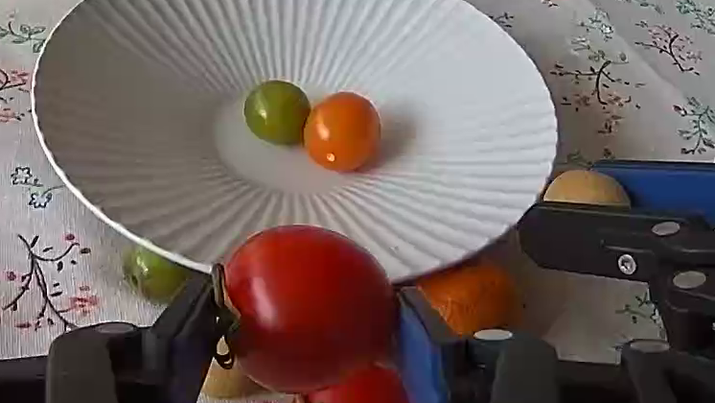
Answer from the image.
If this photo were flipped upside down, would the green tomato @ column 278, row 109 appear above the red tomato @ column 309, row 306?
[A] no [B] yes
[A] no
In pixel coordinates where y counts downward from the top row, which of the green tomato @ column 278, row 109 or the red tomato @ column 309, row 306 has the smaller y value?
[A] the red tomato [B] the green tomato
[B] the green tomato
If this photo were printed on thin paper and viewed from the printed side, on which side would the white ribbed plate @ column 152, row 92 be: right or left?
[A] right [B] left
[B] left
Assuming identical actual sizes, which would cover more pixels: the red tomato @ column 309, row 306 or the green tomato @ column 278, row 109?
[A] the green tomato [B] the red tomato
[B] the red tomato
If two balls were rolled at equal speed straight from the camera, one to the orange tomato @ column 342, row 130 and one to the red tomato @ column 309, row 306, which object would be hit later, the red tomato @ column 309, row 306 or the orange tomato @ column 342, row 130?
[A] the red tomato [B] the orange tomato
[B] the orange tomato
